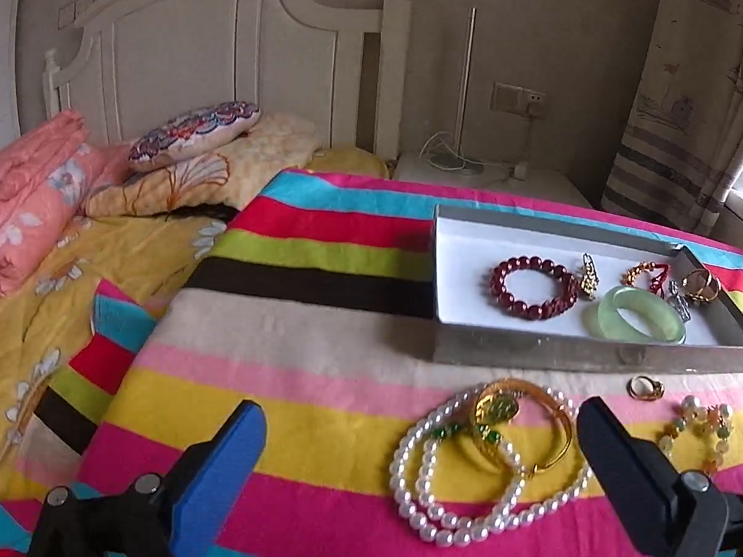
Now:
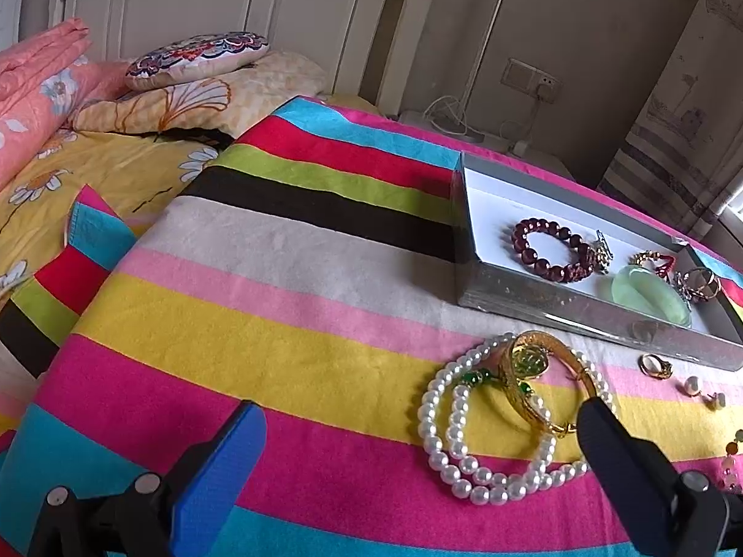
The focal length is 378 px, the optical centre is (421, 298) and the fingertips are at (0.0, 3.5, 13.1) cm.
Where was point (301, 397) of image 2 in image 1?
[290, 462]
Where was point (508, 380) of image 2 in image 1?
[475, 431]
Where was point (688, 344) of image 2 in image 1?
[685, 356]
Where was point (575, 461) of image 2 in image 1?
[546, 499]
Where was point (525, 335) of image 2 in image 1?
[497, 383]
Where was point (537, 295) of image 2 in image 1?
[512, 340]
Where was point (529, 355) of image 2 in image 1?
[499, 403]
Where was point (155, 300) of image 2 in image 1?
[167, 388]
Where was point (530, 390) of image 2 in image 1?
[499, 437]
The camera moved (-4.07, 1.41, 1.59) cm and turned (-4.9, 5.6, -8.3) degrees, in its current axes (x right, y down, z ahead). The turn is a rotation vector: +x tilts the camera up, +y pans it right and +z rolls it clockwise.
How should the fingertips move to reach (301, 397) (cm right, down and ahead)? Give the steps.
In image 1: (290, 462)
Lens distortion: too large to triangulate
Depth ≈ 14.7 cm
Right of the camera ≈ -4.9 cm
Down from the camera ≈ 4.1 cm
From the fingertips = (right, down, depth) - fingertips = (-4.9, 4.1, 14.7) - (0.0, 3.5, 13.1) = (-4.9, 0.6, 1.6) cm
Between the fingers? maybe
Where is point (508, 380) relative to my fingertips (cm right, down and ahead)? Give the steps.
In image 1: (475, 431)
Lens distortion: small
Corrected for the turn = (475, 431) rotated by (4.9, -5.6, 8.3) degrees = (420, 398)
Disparity in x = 420 - 508 = -88 px
Pixels from centre = 420 - 421 = -1 px
Depth = (focal length · move right - pixels from centre · move ahead) / disparity = (378 · (-4.07) - (-1) · 1.59) / (-88) = (-1538.46 - (-1.59)) / (-88) = -1536.87 / (-88) = 17.5 cm
Right of the camera ≈ 4.2 cm
Down from the camera ≈ 4.0 cm
From the fingertips = (right, down, depth) - fingertips = (4.2, 4.0, 17.5) - (0.0, 3.5, 13.1) = (4.2, 0.5, 4.4) cm
Between the fingers? no
